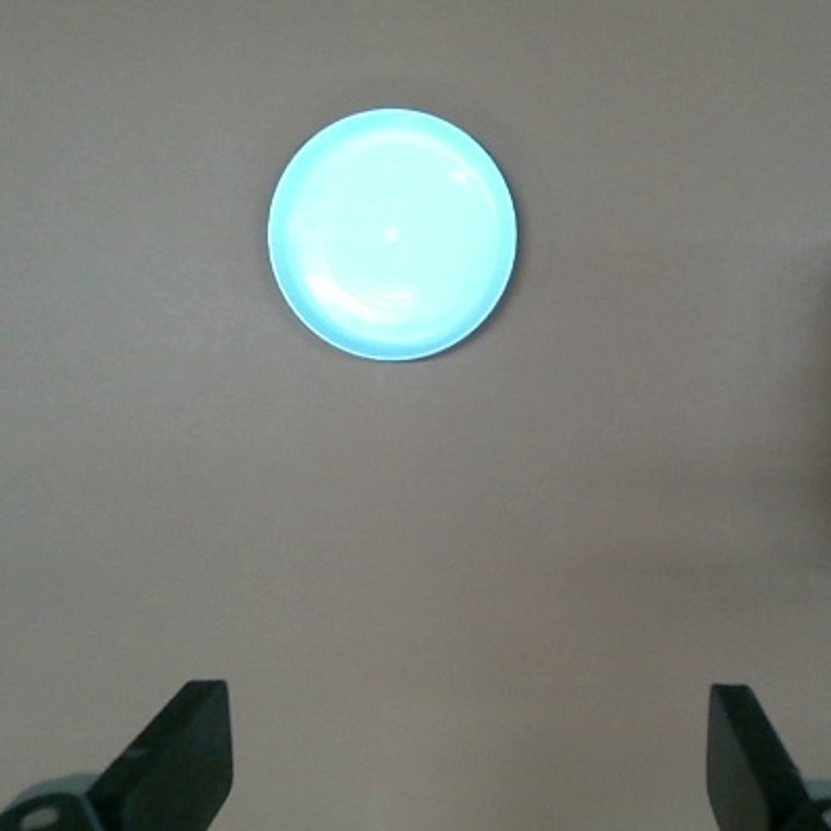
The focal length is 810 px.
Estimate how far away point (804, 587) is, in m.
0.641
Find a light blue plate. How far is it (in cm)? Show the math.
Location: (394, 225)
Edge pixels: (392, 109), (392, 358)
Size in pixels = 358 − 109 = 249 px
Actual size ≈ 18.5 cm
Distance = focal length × actual size / size in pixels = 810 × 18.5 / 249 = 60.2 cm
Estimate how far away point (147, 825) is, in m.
0.120
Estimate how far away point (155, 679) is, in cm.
64.4
